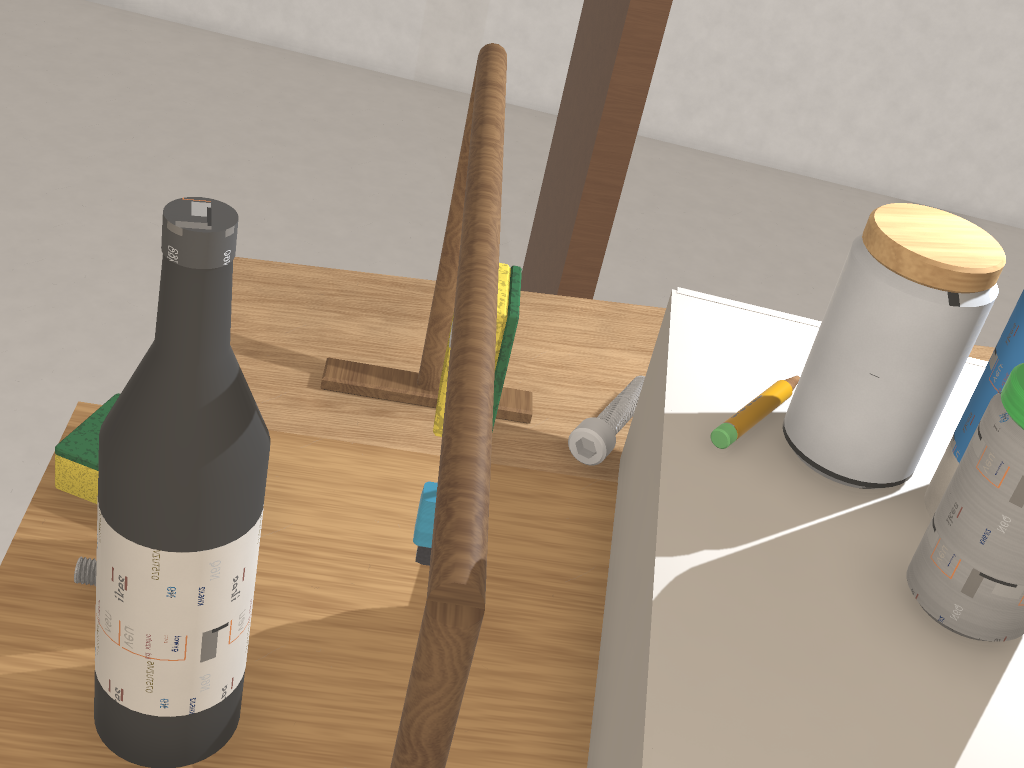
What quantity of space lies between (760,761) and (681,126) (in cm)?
336.2

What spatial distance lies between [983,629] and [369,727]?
12.84 inches

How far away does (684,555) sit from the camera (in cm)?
64.4

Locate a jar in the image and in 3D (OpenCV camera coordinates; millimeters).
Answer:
(892, 344), at (199, -21, 666)

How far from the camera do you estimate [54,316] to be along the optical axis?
8.036 ft

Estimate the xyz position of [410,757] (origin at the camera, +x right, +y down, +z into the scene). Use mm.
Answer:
(-35, 128, 436)

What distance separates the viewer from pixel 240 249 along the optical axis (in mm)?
2792

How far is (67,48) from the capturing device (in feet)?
11.469

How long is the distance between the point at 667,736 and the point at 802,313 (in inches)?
102.86

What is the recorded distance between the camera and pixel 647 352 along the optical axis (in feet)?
3.583

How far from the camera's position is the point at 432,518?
20.02 inches

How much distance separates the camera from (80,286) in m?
2.551

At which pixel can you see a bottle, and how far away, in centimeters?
(180, 513), 55.9 centimeters

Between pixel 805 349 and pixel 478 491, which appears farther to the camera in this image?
pixel 805 349

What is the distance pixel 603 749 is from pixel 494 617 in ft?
0.495

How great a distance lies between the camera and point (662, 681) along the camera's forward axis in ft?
1.868

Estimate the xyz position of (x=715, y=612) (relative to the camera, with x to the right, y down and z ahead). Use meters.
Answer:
(0.098, 0.110, 0.614)

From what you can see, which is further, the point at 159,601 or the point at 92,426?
the point at 92,426

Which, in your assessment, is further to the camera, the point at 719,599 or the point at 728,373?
the point at 728,373
